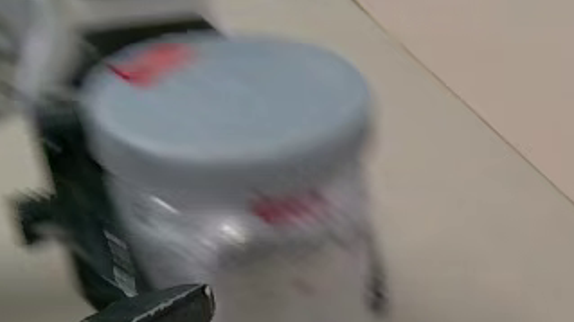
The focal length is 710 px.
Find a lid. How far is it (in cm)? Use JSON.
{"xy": [191, 114], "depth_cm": 12.2}
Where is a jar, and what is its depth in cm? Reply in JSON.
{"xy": [227, 144], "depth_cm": 11.5}
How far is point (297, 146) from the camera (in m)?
0.116
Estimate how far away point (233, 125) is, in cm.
12.0
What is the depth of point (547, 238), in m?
0.402
